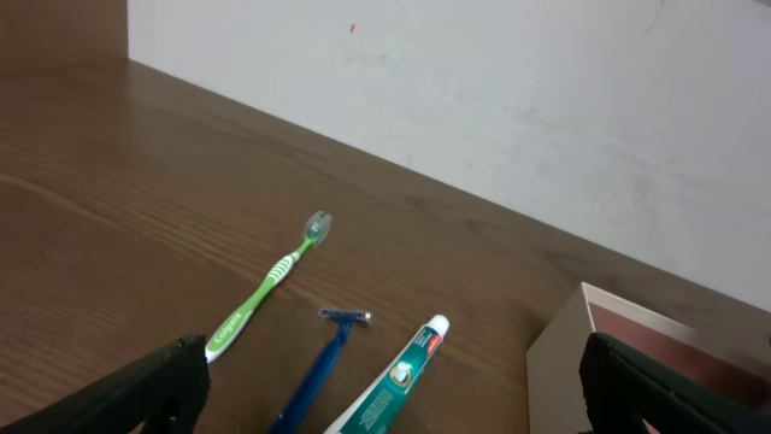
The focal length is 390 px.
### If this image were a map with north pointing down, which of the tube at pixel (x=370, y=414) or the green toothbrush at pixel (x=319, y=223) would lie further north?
the tube

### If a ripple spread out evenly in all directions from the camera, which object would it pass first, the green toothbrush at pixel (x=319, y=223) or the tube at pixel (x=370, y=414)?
the tube

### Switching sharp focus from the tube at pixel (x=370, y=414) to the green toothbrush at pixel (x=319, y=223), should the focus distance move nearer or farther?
farther

